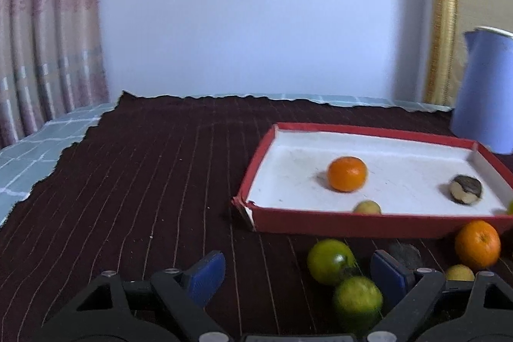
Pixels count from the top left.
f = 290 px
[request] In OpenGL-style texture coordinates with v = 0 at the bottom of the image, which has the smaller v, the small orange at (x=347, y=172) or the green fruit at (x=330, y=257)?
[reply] the green fruit
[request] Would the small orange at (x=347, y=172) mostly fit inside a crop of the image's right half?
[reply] yes
